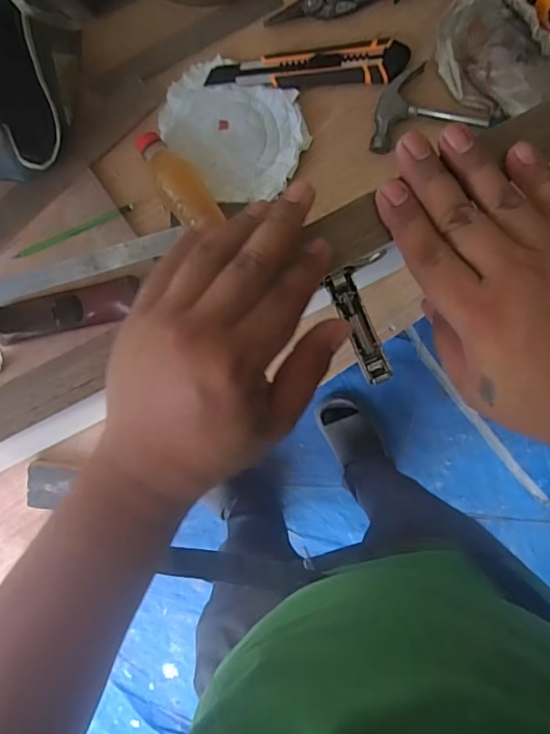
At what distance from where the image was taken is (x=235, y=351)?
22.1 centimetres

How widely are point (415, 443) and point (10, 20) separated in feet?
3.505

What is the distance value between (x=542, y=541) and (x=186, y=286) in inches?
48.80

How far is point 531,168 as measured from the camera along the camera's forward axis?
0.817 feet

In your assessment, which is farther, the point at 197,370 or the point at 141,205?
the point at 141,205

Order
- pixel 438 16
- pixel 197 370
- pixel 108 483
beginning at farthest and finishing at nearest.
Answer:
1. pixel 438 16
2. pixel 108 483
3. pixel 197 370

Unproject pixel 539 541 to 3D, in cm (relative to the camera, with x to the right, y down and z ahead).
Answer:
(61.7, 40.7, 119.0)

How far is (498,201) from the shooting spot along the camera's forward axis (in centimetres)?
24.5

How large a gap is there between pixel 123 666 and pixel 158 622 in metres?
0.152

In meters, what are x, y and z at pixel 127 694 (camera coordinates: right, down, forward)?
(-0.387, 0.861, 1.341)

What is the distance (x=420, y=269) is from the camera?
249 millimetres

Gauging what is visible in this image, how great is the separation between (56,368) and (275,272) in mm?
141

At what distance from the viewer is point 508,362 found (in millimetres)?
221

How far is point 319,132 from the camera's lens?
0.600 meters

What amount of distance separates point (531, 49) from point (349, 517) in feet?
3.262

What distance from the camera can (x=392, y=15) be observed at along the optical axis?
575mm

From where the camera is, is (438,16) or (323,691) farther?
(438,16)

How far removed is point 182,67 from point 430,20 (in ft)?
0.941

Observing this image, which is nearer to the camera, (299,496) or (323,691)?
(323,691)

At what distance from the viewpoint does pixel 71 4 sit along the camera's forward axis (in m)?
0.604

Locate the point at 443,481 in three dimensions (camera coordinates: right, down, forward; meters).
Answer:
(0.403, 0.274, 1.224)

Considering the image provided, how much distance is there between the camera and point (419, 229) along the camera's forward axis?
0.251 m

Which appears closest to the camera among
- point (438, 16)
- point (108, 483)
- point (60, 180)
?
point (108, 483)
